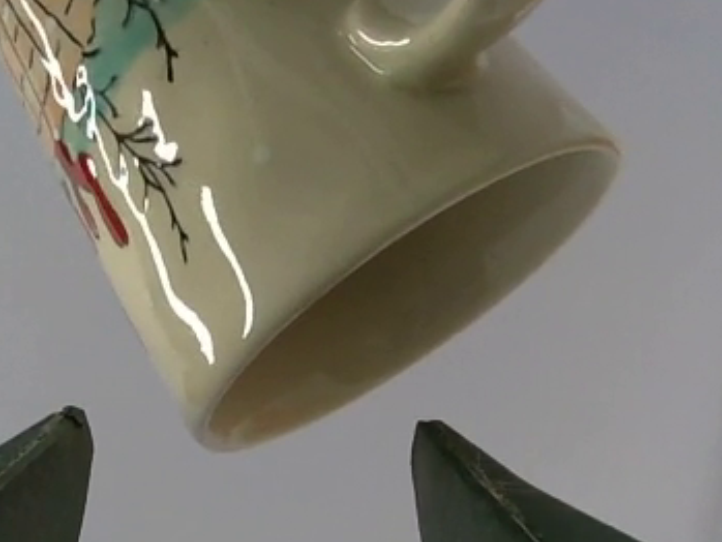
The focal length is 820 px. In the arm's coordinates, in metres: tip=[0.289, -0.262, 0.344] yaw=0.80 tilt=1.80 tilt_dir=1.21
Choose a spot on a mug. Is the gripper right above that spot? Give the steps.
Mug: pixel (315, 158)
Spot straight below the gripper: (245, 435)
Error right in the picture ≈ 0.036 m
Error up in the picture ≈ -0.040 m, after correcting for the viewing angle (in raw pixels, the point is above the landing spot)
Picture right, in the arm's axes = (cos(yaw), sin(yaw)) = (cos(0.80), sin(0.80)) = (0.697, 0.717)
Picture up, in the arm's axes = (-sin(yaw), cos(yaw)) = (-0.717, 0.697)
Move = error right · picture right + error up · picture up = 0.036 · (0.697, 0.717) + (-0.040) · (-0.717, 0.697) = (0.054, -0.002) m
Target = tip + move = (0.289, -0.262) + (0.054, -0.002) = (0.343, -0.264) m
Distance to move = √(0.054² + (-0.002)²) = 0.054 m
Lined up (within 0.02 m)? 0.054 ≥ 0.02, so no
